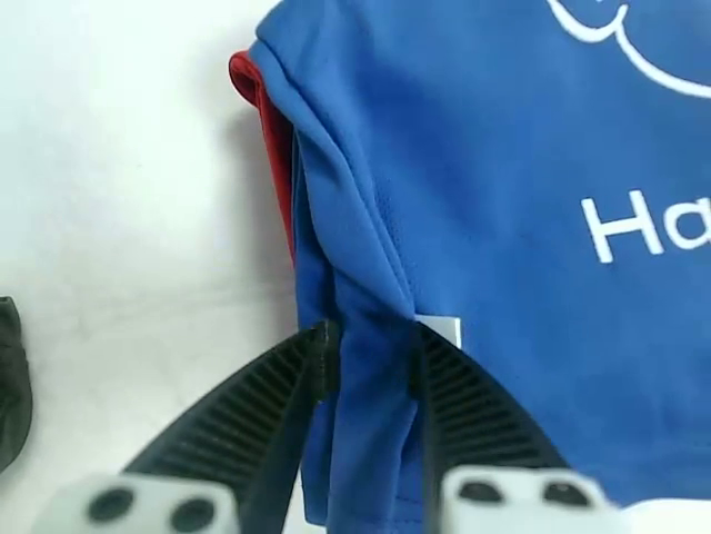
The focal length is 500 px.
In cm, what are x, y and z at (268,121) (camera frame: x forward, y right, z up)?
(14.6, -2.9, 4.2)

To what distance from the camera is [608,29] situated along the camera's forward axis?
0.450 feet

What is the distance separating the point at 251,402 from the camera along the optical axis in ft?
0.332

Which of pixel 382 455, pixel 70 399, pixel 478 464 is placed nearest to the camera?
pixel 478 464

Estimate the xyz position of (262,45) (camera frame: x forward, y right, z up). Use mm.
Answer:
(130, -27, 58)

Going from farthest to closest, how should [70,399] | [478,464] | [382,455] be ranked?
[70,399]
[382,455]
[478,464]

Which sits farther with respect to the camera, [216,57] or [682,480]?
[216,57]

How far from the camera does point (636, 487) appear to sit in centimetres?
13.9

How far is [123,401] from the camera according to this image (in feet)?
0.583

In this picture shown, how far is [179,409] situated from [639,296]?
15.2 cm

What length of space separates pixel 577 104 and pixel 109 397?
179 millimetres

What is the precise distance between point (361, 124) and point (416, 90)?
17mm

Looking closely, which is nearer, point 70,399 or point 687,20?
point 687,20

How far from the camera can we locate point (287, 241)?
17.9 centimetres

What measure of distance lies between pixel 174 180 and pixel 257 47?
69mm

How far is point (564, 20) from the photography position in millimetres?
136

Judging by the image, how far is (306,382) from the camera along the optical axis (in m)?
0.115

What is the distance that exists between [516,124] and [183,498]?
11.8 centimetres

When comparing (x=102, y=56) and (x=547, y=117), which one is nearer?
(x=547, y=117)

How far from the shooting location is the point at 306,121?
128 mm

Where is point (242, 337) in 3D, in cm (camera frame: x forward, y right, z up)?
(17.8, -4.4, -2.5)

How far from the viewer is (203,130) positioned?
0.591 ft

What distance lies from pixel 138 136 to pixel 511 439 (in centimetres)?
16.0
